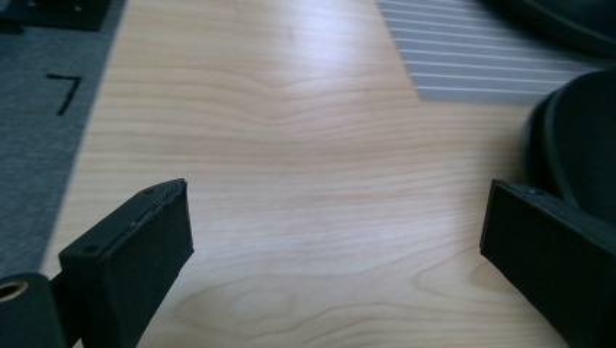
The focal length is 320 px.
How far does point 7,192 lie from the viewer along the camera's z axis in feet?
2.270

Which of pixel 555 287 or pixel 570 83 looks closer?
pixel 555 287

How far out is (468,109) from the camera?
207 mm

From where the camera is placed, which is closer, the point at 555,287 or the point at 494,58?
the point at 555,287

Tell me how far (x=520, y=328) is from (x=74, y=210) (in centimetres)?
19.5

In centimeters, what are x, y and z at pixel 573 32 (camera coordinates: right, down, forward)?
(20.2, -10.8, 23.9)

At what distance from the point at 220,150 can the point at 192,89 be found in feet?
0.145

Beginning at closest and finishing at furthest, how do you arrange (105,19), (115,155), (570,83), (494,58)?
(115,155)
(570,83)
(494,58)
(105,19)

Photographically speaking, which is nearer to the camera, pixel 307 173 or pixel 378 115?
pixel 307 173

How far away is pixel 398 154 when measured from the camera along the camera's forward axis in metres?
0.176

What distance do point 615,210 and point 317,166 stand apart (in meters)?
0.148

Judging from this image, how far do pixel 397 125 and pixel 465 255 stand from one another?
0.081 metres

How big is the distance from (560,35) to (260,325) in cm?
30.7

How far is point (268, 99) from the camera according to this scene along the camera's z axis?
0.179 m

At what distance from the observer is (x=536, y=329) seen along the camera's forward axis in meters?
0.137

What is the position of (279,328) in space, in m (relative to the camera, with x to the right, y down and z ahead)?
(-0.011, 0.059, 0.119)

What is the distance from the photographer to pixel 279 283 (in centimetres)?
12.8

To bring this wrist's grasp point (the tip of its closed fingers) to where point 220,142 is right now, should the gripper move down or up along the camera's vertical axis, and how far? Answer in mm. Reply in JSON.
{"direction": "up", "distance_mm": 23}

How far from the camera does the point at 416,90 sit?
0.680ft

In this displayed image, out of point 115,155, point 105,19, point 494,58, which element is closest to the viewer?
point 115,155

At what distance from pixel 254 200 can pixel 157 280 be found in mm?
74

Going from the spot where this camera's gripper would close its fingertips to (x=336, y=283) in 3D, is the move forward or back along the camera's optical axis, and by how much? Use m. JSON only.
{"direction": "forward", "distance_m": 0.018}

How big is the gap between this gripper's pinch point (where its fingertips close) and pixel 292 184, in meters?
0.043

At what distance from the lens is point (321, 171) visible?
16.0cm

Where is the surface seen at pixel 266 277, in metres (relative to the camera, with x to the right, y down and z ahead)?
(-0.017, 0.042, 0.128)

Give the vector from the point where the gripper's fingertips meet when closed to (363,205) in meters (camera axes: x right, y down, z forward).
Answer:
(0.018, 0.008, 0.041)

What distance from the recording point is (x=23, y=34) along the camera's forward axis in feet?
3.049
